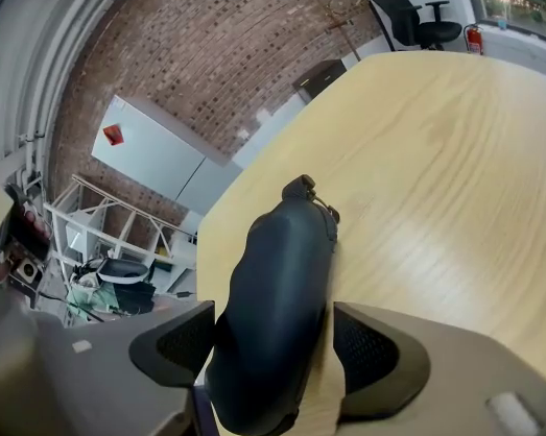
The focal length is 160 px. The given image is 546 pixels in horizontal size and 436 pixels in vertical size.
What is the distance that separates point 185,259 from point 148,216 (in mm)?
831

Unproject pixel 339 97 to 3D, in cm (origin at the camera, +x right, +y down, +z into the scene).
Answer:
(11.8, -21.5, 23.0)

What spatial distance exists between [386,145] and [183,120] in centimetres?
187.7

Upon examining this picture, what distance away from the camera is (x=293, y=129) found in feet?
0.903

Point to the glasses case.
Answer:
(278,276)

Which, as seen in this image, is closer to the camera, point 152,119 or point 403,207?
point 403,207

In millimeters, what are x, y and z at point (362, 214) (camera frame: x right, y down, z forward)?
(73, -3, 118)

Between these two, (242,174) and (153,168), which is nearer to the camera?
(242,174)

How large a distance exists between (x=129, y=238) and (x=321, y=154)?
2.970 metres

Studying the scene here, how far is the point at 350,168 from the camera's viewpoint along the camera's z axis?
0.488 ft

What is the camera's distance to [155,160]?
3.389ft

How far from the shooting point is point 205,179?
50.36 inches

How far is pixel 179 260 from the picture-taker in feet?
5.631

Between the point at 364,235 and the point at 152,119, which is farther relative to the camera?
the point at 152,119

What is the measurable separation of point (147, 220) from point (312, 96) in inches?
99.97

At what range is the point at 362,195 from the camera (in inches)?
4.95

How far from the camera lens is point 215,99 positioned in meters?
1.342

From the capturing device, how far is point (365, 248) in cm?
10.4
